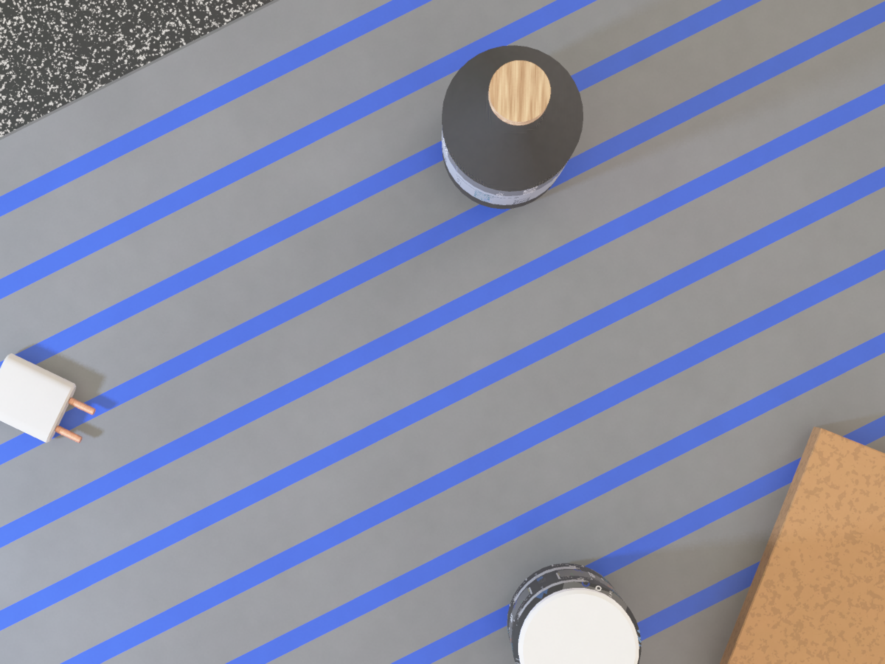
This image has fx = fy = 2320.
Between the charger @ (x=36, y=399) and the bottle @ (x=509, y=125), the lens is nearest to the bottle.
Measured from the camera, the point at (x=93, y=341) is 1.4 metres away.
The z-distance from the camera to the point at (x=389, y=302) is 1.4 metres.
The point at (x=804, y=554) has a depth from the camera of 1.4 metres.
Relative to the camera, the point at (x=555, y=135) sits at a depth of 1.2 metres.
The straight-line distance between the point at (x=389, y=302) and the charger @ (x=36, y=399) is 0.2 metres.
